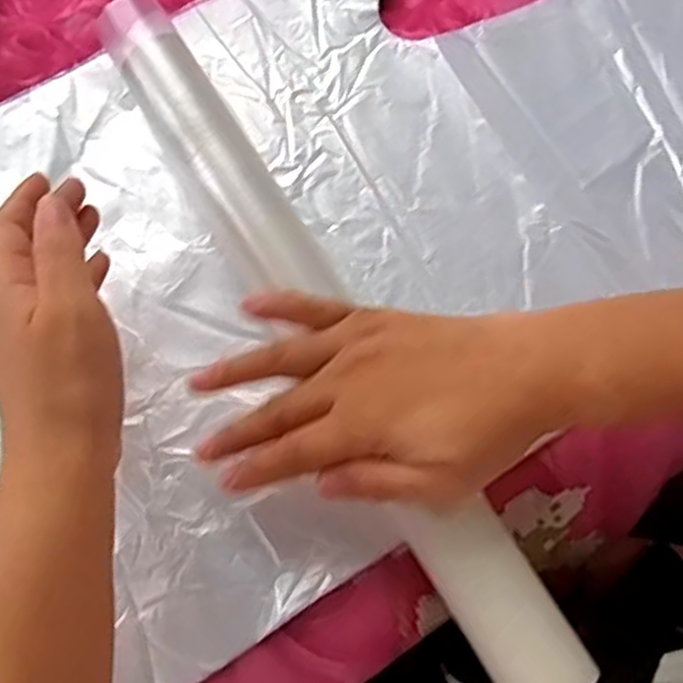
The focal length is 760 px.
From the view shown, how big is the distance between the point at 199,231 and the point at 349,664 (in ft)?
0.720

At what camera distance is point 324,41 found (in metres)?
0.428

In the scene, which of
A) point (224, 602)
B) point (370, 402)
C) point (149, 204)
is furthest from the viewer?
point (149, 204)

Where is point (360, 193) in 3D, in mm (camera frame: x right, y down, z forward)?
(9, -81, 409)

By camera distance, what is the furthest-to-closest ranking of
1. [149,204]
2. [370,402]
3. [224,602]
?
[149,204] > [224,602] > [370,402]

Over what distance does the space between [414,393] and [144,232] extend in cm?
17.4

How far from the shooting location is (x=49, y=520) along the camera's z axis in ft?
0.839

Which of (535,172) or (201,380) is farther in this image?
(535,172)

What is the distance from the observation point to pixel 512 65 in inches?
16.98

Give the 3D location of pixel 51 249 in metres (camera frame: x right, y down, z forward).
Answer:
(-0.108, -0.034, 0.272)

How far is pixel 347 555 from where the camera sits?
1.203 ft

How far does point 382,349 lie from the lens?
0.318 m

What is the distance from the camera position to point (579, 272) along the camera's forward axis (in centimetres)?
40.3

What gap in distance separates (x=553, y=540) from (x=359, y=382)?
139mm

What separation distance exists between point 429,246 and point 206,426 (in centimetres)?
14.9

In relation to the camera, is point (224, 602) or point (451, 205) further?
point (451, 205)

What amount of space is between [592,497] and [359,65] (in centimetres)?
26.0

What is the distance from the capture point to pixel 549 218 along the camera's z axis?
0.409 m

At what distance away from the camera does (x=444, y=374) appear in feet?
1.018

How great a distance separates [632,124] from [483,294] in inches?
5.21

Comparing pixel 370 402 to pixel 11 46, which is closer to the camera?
pixel 370 402

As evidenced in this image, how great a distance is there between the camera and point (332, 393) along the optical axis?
0.315 meters

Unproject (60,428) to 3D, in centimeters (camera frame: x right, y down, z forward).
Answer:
(-9.8, 3.0, 26.1)
